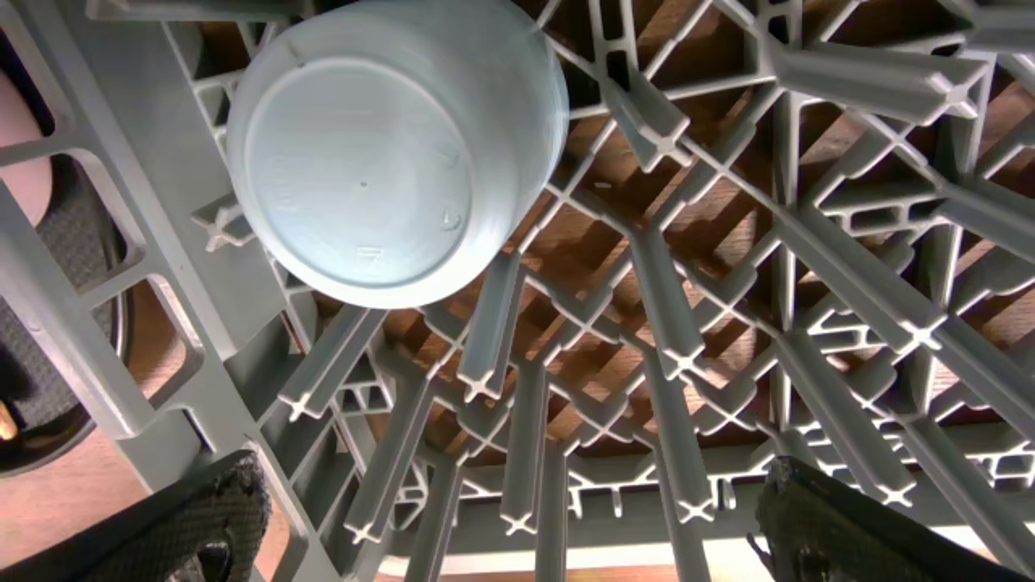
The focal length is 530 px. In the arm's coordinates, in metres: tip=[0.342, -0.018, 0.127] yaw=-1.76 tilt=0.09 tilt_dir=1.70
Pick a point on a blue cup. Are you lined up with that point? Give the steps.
Blue cup: at (397, 154)
Where the gripper would land: (542, 229)
Error right in the image ≈ -0.023 m
Error up in the image ≈ 0.054 m
Image right, in the arm's axes = (cos(yaw), sin(yaw)) = (cos(-1.76), sin(-1.76)) = (-0.188, -0.982)
Image up, in the arm's axes = (-sin(yaw), cos(yaw)) = (0.982, -0.188)
Move = error right × image right + error up × image up = -0.023 × (-0.188, -0.982) + 0.054 × (0.982, -0.188) = (0.057, 0.012) m
Goal = tip + move = (0.342, -0.018) + (0.057, 0.012) = (0.399, -0.006) m
Distance to move = √(0.057² + 0.012²) = 0.058 m
Lined up (within 0.02 m)? 0.058 ≥ 0.02, so no
